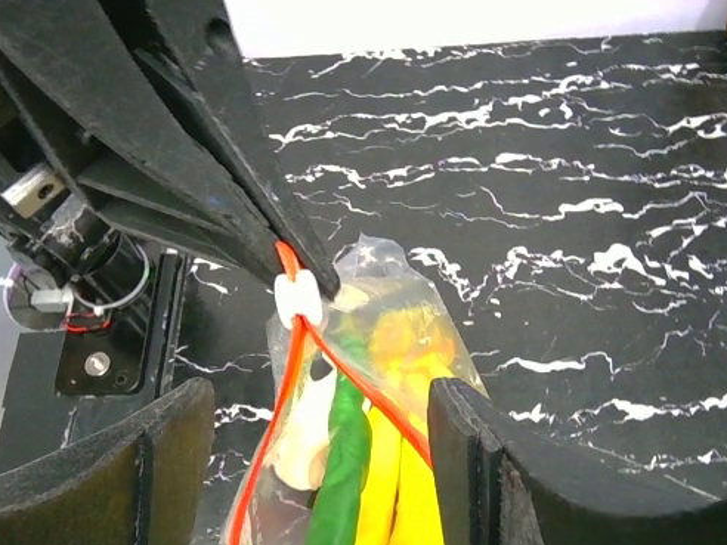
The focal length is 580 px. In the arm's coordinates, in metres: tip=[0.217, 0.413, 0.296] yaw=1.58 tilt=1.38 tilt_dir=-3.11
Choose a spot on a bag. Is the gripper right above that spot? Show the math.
Bag: at (367, 386)
Where the gripper would land: (350, 483)
Error right in the image ≈ 0.011 m
Error up in the image ≈ 0.010 m
Image right, in the arm's axes = (cos(yaw), sin(yaw)) = (cos(1.58), sin(1.58)) = (-0.009, 1.000)
Image up, in the arm's axes = (-sin(yaw), cos(yaw)) = (-1.000, -0.009)
Move = error right × image right + error up × image up = 0.011 × (-0.009, 1.000) + 0.010 × (-1.000, -0.009) = (-0.010, 0.011) m
Goal = tip + move = (0.217, 0.413) + (-0.010, 0.011) = (0.207, 0.424) m
Length of the move = √((-0.010)² + 0.011²) = 0.015 m
Lined up (within 0.02 m)? 0.015 < 0.02, so yes
